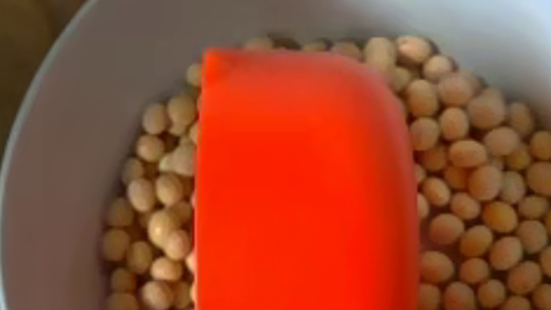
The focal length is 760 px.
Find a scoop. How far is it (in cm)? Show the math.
Pixel: (310, 233)
Opposite edges: (198, 296), (416, 301)
Span in pixels = √((416 - 198)² + (301 - 296)²) = 218 px
True span ≈ 2.7 cm
Depth = focal length × true span / span in pixels = 760 × 2.7 / 218 = 9.4 cm
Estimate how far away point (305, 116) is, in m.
0.095
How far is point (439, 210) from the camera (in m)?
0.154
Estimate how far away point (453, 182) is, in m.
0.153
